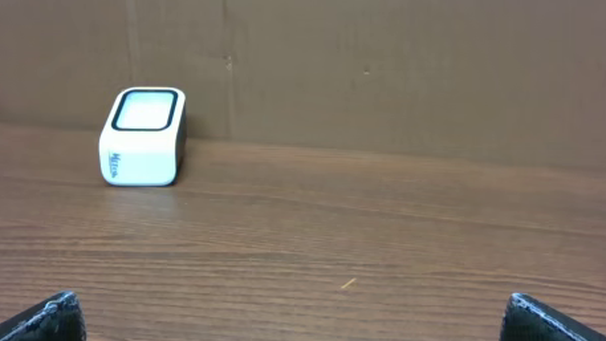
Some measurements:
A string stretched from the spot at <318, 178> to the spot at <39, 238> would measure 32.1 cm.
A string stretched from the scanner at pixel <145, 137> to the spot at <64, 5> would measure 27.0 cm.
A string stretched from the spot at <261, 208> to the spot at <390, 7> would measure 30.4 cm.
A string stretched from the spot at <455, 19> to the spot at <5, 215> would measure 57.3 cm.
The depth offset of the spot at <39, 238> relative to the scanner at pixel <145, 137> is -8.0 cm.
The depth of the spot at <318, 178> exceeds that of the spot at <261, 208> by 7.3 cm.
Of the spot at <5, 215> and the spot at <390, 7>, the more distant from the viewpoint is the spot at <390, 7>.
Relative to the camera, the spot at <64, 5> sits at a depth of 59.7 cm.
